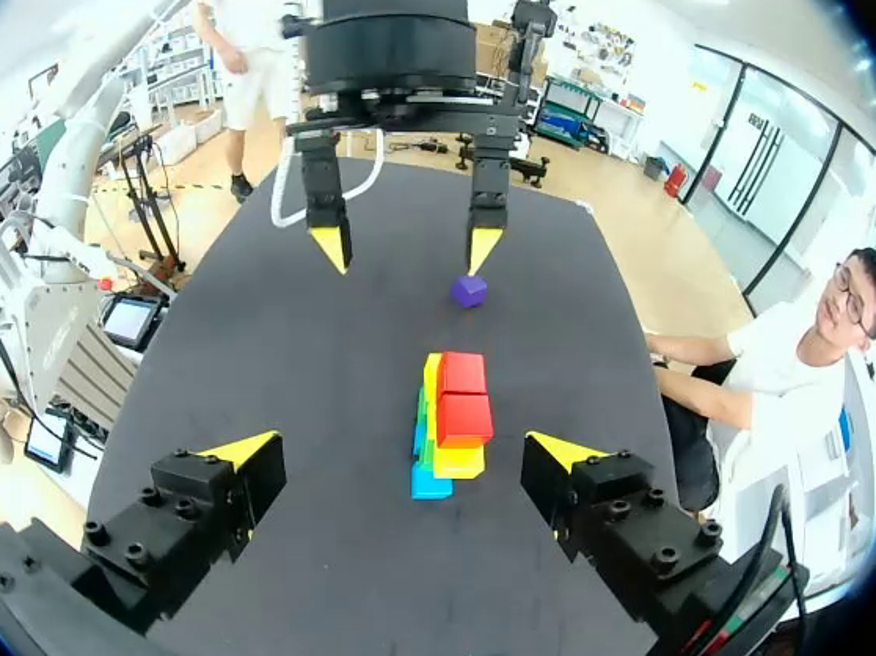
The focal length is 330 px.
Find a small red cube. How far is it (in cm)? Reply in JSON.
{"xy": [462, 415], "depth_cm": 20.2}
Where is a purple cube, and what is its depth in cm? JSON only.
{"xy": [470, 289], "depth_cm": 39.4}
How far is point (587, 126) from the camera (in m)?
3.017
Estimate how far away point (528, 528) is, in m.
0.255
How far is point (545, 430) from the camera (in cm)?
32.1
